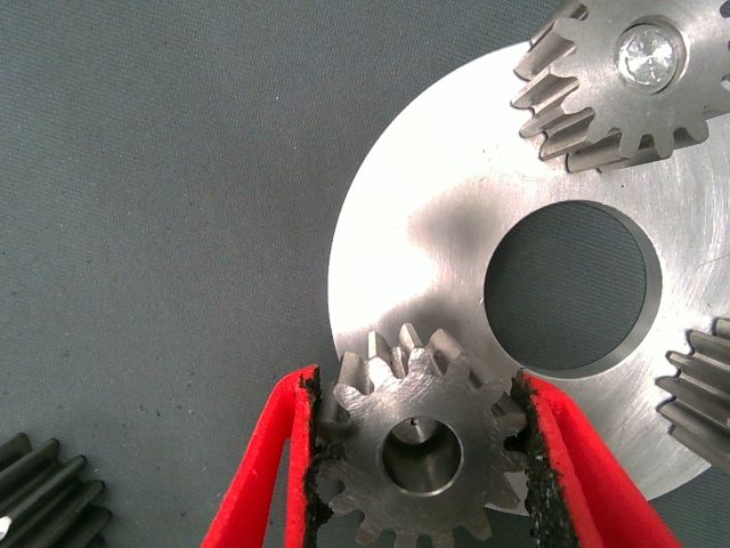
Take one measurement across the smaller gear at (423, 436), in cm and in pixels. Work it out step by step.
Actual size ≈ 3.2 cm
Edges: (329, 436), (508, 436)
Size in the image = 508 - 329 = 179 px
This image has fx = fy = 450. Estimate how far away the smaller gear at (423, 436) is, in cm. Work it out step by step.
Depth = focal length · actual size / size in the image = 450 · 3.2 / 179 = 8.0 cm
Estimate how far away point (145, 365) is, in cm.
13.2
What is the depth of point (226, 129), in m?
0.124
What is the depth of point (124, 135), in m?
0.124
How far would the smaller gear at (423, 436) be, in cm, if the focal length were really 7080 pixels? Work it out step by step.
Depth = focal length · actual size / size in the image = 7080 · 3.2 / 179 = 126.6 cm
